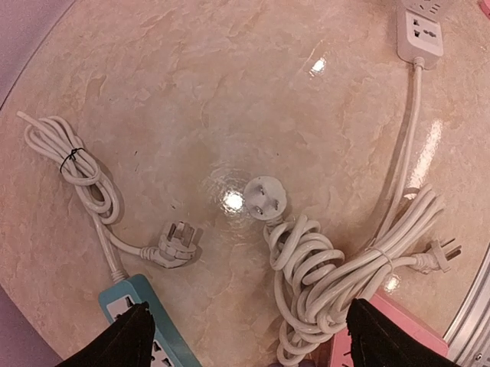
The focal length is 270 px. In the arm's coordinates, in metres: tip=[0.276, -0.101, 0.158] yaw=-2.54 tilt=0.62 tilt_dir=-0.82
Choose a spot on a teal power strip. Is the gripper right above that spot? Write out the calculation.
Teal power strip: pixel (172, 352)
Going straight down, the gripper lands at: (265, 263)
Gap right in the picture ≈ -0.086 m
Gap up in the picture ≈ -0.084 m
Picture right, in the arm's axes = (cos(yaw), sin(yaw)) = (cos(-2.54), sin(-2.54)) = (-0.824, -0.566)
Picture up, in the arm's axes = (-sin(yaw), cos(yaw)) = (0.566, -0.824)
Move = gap right × picture right + gap up × picture up = -0.086 × (-0.824, -0.566) + (-0.084) × (0.566, -0.824) = (0.023, 0.118) m
New position = tip + move = (0.276, -0.101) + (0.023, 0.118) = (0.299, 0.017) m
Length of the move = √(0.023² + 0.118²) = 0.120 m
Lined up (within 0.02 m)? 0.120 ≥ 0.02, so no
